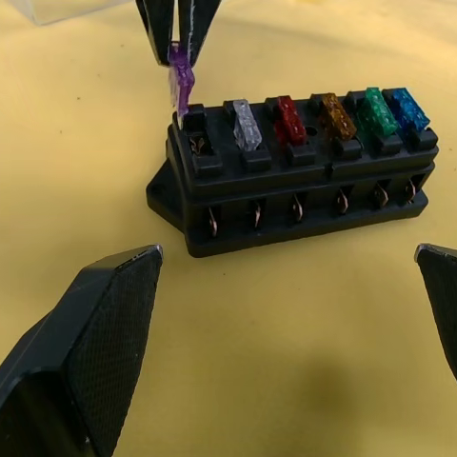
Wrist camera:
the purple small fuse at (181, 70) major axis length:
0.02 m.
